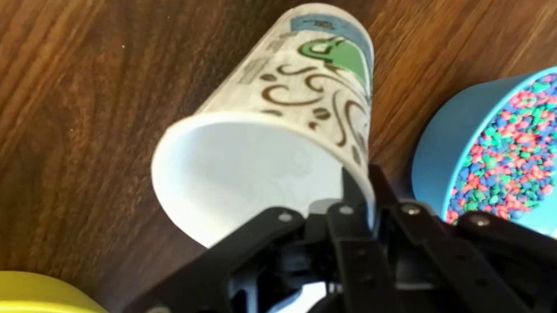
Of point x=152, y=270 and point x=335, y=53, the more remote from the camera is point x=152, y=270.
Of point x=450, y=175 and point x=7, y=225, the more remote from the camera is point x=450, y=175.
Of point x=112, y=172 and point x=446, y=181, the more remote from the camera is point x=446, y=181.
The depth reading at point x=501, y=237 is 11 cm.
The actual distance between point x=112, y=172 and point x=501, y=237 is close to 20 cm.
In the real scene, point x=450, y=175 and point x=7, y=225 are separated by 26 cm, point to point.
